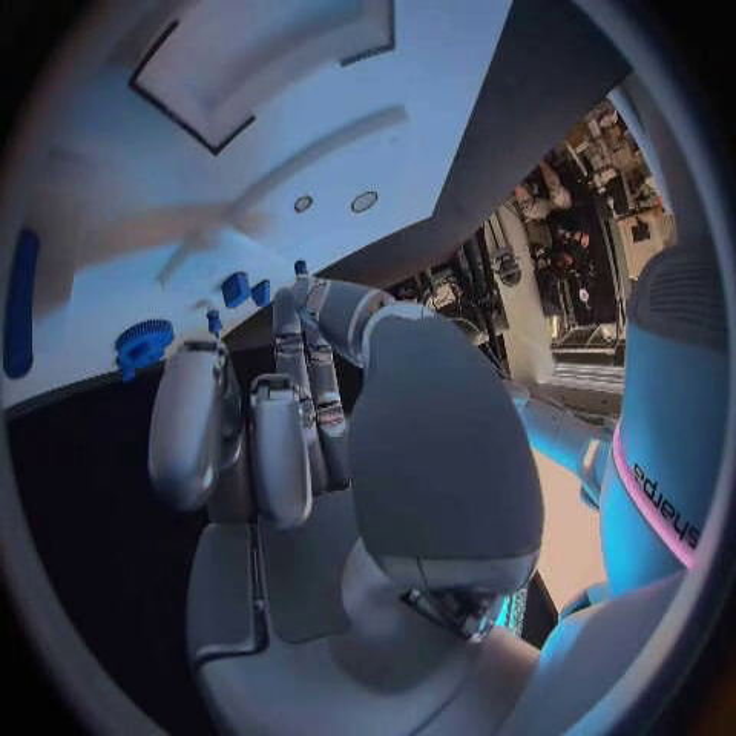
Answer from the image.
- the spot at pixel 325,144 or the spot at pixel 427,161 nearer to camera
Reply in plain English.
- Of the spot at pixel 325,144 and the spot at pixel 427,161, the camera is closer to the spot at pixel 325,144.
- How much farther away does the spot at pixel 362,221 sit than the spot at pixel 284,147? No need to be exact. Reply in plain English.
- The depth gap between the spot at pixel 284,147 and the farther spot at pixel 362,221 is 0.10 m.
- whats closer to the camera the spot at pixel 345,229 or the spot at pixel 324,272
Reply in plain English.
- Checking the spot at pixel 345,229 against the spot at pixel 324,272, the one with less depth is the spot at pixel 345,229.
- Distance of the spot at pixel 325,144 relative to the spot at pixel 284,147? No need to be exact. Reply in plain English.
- The 3D distance between the spot at pixel 284,147 and the spot at pixel 325,144 comes to 0.02 m.
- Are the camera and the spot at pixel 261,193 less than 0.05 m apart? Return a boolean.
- false
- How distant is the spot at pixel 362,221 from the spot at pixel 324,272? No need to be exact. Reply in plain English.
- A straight line from the spot at pixel 324,272 to the spot at pixel 362,221 would be 0.10 m long.
